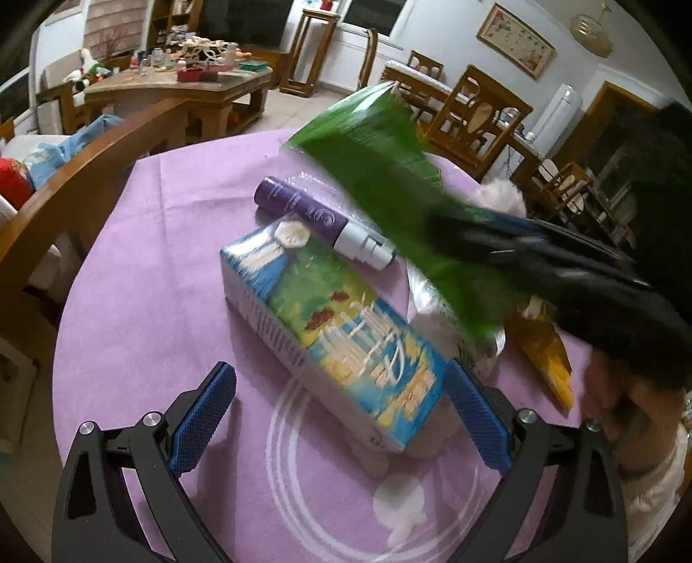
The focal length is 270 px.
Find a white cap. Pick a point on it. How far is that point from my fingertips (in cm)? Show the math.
Where the fingertips would meet: pixel (339, 361), depth: about 13.1 cm
White cap: pixel (354, 243), depth: about 17.7 cm
Ahead = object depth - fingertip depth = 17.7 - 13.1 = 4.6 cm
Right of the fingertips: about 1.0 cm
Down from the fingertips: about -6.7 cm
Straight-line distance = sqrt(ahead^2 + right^2 + down^2) = sqrt(4.6^2 + 1.0^2 + (-6.7)^2) = 8.2 cm
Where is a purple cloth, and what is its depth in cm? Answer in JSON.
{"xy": [282, 485], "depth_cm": 10.2}
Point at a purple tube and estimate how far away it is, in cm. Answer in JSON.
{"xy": [277, 198], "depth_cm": 17.8}
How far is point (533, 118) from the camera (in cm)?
230.9
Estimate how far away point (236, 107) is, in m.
1.62
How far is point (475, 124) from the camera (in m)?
1.17
